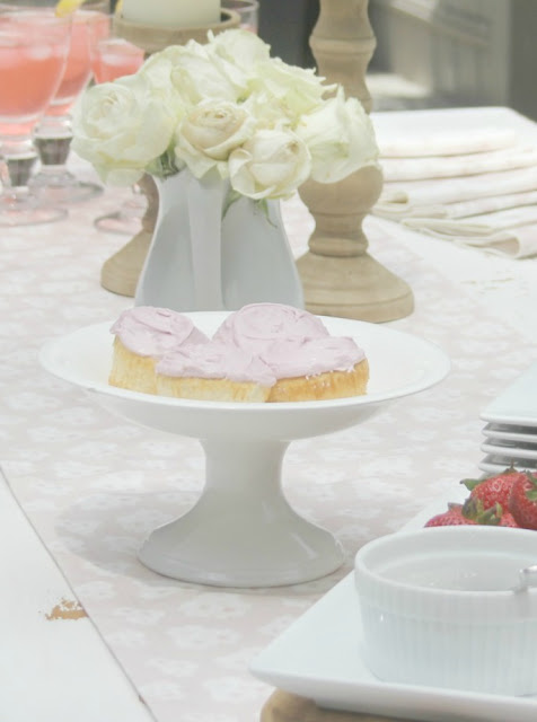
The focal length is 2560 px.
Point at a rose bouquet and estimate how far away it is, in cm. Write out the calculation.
Position in the image: (223, 120)
Edges: (77, 113), (372, 129)
Apparent size = √((372 - 77)² + (129 - 113)²) = 295 px
Actual size ≈ 20.3 cm
Distance from the camera = focal length × actual size / apparent size = 2560 × 20.3 / 295 = 176.2 cm
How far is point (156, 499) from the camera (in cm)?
161.7
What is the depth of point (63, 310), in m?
2.053
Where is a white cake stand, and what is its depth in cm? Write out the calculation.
Position in the image: (246, 457)
Edges: (144, 542), (446, 372)
Apparent size = √((446 - 144)² + (542 - 372)²) = 347 px
Actual size ≈ 20.3 cm
Distance from the camera = focal length × actual size / apparent size = 2560 × 20.3 / 347 = 149.8 cm
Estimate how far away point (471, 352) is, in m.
1.949
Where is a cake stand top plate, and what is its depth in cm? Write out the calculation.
Position in the image: (253, 420)
Edges: (46, 369), (446, 372)
Apparent size = √((446 - 46)² + (372 - 369)²) = 400 px
Actual size ≈ 22.9 cm
Distance from the camera = focal length × actual size / apparent size = 2560 × 22.9 / 400 = 146.6 cm
